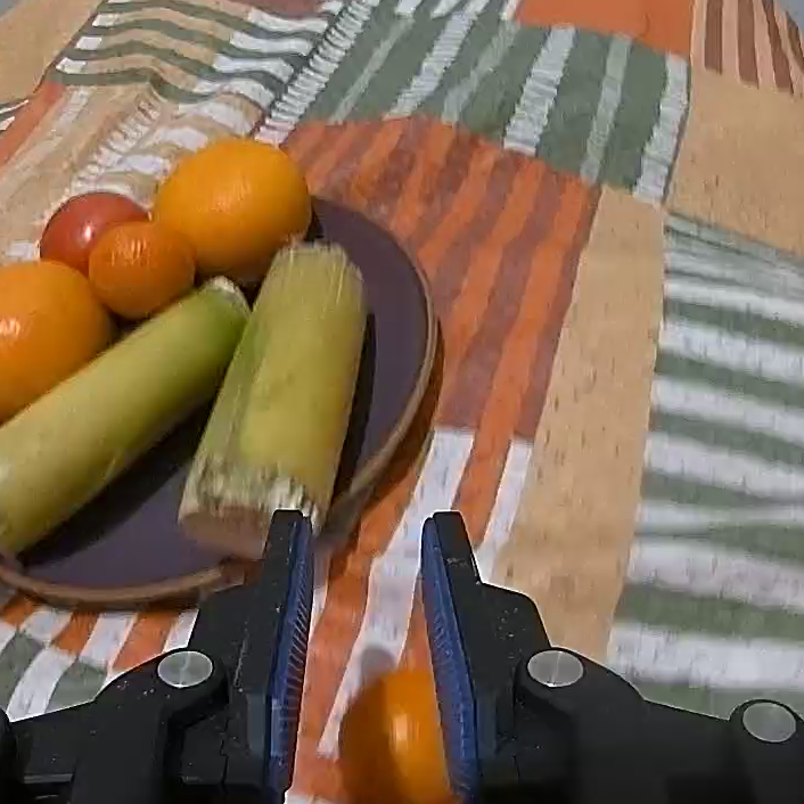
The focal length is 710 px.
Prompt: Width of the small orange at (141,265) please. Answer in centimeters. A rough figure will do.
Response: 3

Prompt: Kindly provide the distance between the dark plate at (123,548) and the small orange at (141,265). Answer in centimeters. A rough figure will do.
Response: 9

